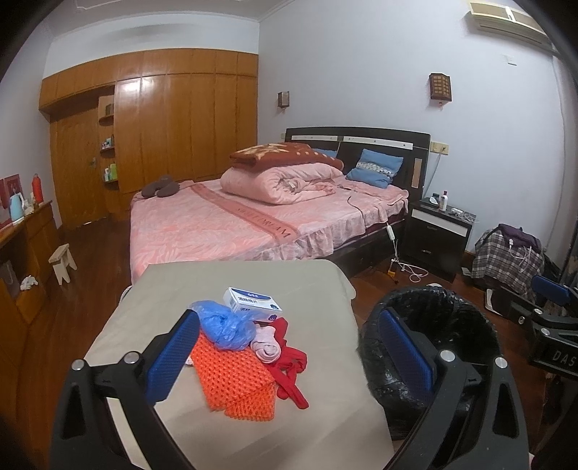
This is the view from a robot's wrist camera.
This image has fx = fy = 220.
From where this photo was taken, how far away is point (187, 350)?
Approximately 0.3 feet

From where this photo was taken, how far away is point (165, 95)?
Approximately 7.2 feet

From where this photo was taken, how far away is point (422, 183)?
Approximately 5.1 feet

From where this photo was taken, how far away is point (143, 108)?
Approximately 6.9 feet

